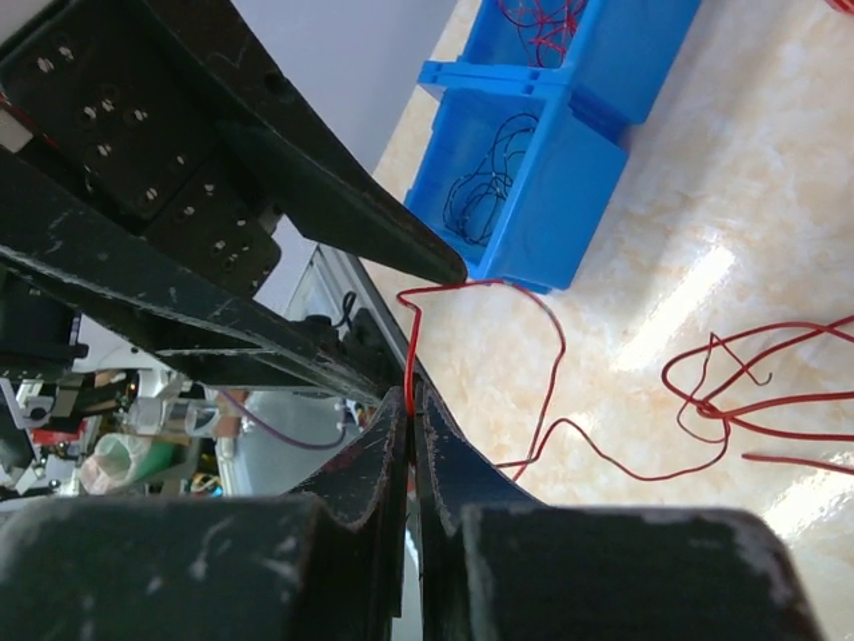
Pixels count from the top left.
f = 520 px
The blue compartment bin at (565, 167) measures 143 millimeters across.
The z-distance from the camera to the blue compartment bin at (565, 167) is 402 millimeters.
